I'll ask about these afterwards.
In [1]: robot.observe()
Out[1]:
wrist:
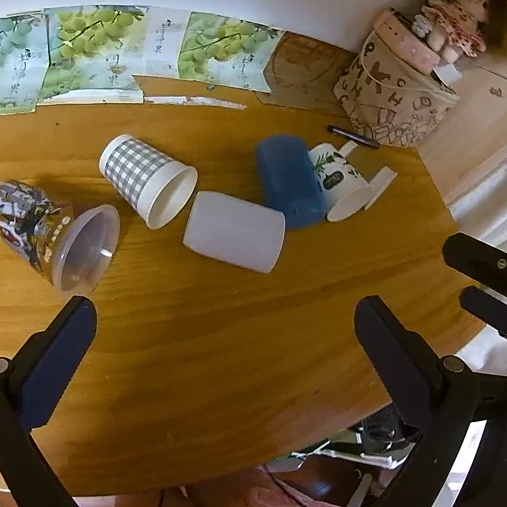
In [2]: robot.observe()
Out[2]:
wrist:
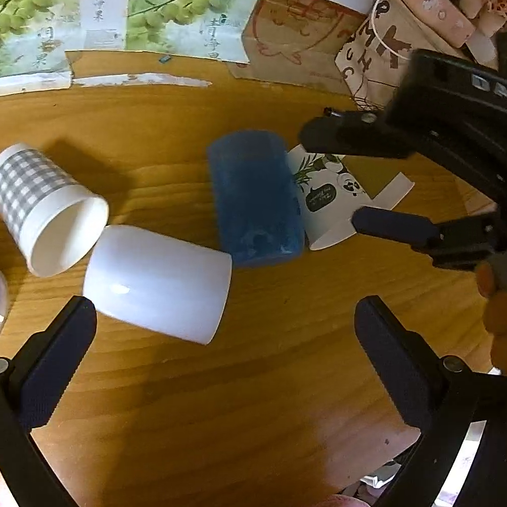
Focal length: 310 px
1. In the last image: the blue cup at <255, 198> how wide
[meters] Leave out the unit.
0.066
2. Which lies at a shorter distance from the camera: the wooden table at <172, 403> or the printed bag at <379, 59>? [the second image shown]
wooden table
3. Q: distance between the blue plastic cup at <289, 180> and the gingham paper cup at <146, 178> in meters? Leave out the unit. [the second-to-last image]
0.156
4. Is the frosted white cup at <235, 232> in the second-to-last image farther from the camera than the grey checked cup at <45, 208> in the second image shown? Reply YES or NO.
YES
